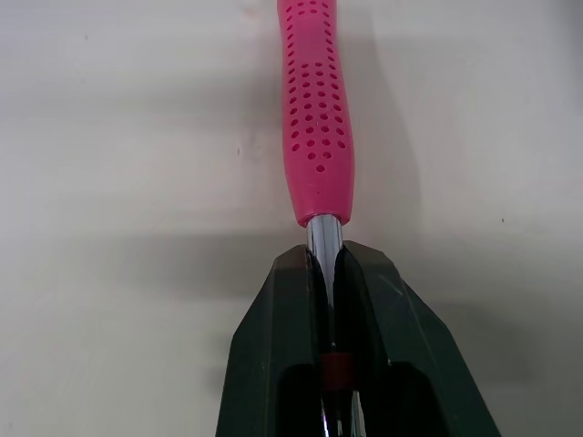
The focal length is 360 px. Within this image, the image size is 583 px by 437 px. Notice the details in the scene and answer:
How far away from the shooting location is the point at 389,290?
0.225 feet

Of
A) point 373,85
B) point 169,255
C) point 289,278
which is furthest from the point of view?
point 373,85

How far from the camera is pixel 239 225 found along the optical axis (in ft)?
0.359

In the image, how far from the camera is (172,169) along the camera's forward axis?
0.116 m

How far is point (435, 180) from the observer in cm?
11.5

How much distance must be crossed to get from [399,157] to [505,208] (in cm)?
3.6

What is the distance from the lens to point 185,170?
116 mm

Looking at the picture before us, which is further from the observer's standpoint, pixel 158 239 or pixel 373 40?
pixel 373 40

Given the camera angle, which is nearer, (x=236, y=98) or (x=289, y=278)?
(x=289, y=278)

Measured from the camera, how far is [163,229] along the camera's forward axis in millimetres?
109

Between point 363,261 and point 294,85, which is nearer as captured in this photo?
point 363,261

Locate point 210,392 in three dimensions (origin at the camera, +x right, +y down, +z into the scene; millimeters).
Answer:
(-22, 45, 94)

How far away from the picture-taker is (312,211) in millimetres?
95

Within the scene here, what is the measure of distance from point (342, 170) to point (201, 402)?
0.237ft

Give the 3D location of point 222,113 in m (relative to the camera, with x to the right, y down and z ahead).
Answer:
(-0.025, -0.038, 0.125)

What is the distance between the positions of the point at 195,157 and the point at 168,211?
0.021m

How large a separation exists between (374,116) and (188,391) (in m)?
0.104

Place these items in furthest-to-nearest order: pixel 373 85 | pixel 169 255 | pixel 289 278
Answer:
1. pixel 373 85
2. pixel 169 255
3. pixel 289 278

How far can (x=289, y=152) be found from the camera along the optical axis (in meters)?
0.104

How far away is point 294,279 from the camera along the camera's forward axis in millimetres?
73

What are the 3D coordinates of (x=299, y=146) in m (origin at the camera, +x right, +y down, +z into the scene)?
(0.001, -0.022, 0.104)

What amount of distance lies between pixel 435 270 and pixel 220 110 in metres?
0.088

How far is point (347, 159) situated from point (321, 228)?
0.022 meters
